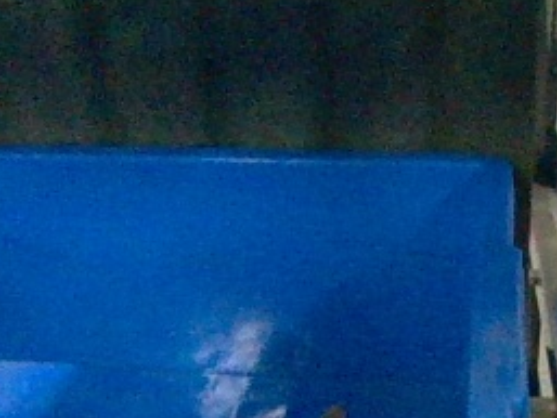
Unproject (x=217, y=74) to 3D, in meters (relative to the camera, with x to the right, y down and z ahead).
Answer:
(-0.036, -0.083, 0.548)

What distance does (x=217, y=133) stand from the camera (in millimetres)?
564

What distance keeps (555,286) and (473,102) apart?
0.250 meters

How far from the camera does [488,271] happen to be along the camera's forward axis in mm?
409

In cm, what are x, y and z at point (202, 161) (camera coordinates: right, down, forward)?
(-4.6, -3.0, 55.3)

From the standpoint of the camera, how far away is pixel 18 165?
1.925 ft

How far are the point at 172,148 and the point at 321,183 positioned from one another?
0.329ft

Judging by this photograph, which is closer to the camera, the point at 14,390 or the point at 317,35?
the point at 317,35

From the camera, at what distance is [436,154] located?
1.735 feet

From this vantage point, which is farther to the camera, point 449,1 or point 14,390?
point 14,390

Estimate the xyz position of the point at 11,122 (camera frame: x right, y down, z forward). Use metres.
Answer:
(-0.171, -0.057, 0.597)

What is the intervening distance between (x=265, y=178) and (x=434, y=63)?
12.5cm

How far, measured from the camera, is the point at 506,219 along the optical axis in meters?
0.459

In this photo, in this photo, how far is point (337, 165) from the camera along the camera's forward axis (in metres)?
0.532

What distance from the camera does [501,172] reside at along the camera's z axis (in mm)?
507

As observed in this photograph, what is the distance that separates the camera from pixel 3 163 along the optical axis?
23.17 inches

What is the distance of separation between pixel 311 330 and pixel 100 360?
16.0 cm

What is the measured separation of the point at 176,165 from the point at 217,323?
0.385 ft

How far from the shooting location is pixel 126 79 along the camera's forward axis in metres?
0.564

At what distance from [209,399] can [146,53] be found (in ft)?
0.760
